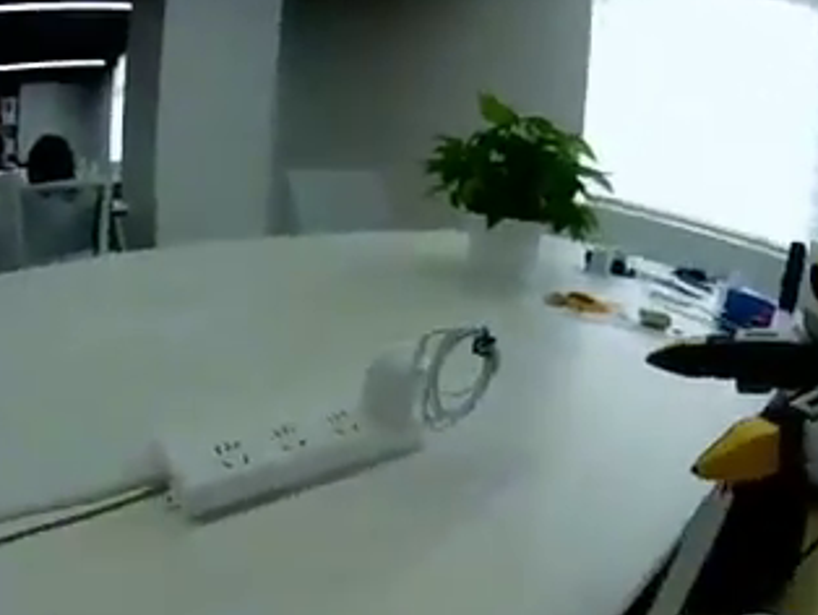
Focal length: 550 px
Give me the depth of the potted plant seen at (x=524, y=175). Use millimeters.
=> 951 millimeters.
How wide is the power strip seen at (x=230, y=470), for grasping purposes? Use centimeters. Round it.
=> 5 centimeters.
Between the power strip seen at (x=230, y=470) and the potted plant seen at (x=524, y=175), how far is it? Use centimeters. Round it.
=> 85 centimeters.
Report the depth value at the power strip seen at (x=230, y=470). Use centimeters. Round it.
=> 35 centimeters.
